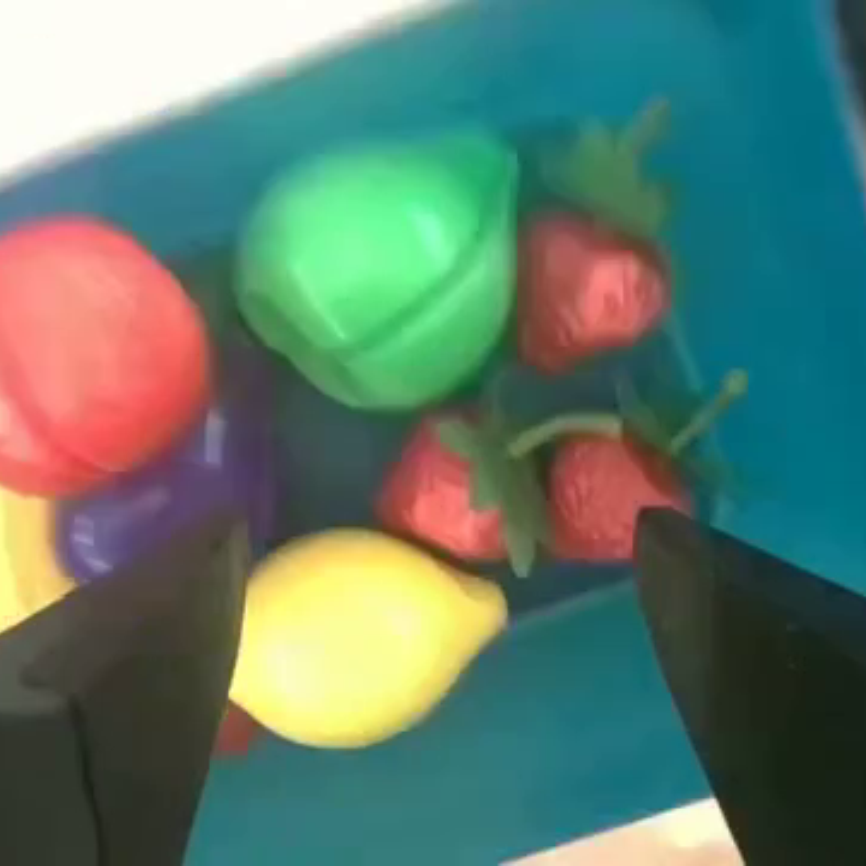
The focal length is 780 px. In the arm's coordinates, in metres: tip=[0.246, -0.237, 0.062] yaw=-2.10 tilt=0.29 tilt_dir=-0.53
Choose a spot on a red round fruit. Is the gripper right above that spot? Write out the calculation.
Red round fruit: at (58, 357)
Where the gripper would land: (413, 500)
Error right in the image ~ -0.052 m
Error up in the image ~ 0.028 m
Image right, in the arm's axes = (cos(yaw), sin(yaw)) = (cos(-2.10), sin(-2.10)) = (-0.505, -0.863)
Image up, in the arm's axes = (-sin(yaw), cos(yaw)) = (0.863, -0.505)
Move = error right * image right + error up * image up = -0.052 * (-0.505, -0.863) + 0.028 * (0.863, -0.505) = (0.050, 0.031) m
New position = tip + move = (0.246, -0.237) + (0.050, 0.031) = (0.296, -0.206) m
Length of the move = sqrt(0.050**2 + 0.031**2) = 0.059 m
Lined up (within 0.02 m)? 0.059 >= 0.02, so no
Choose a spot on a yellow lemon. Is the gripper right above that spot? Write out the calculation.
Yellow lemon: at (352, 631)
Where the gripper would land: (413, 500)
Error right in the image ~ -0.012 m
Error up in the image ~ -0.021 m
Image right, in the arm's axes = (cos(yaw), sin(yaw)) = (cos(-2.10), sin(-2.10)) = (-0.505, -0.863)
Image up, in the arm's axes = (-sin(yaw), cos(yaw)) = (0.863, -0.505)
Move = error right * image right + error up * image up = -0.012 * (-0.505, -0.863) + (-0.021) * (0.863, -0.505) = (-0.012, 0.021) m
New position = tip + move = (0.246, -0.237) + (-0.012, 0.021) = (0.234, -0.216) m
Length of the move = sqrt((-0.012)**2 + 0.021**2) = 0.024 m
Lined up (within 0.02 m)? 0.024 >= 0.02, so no
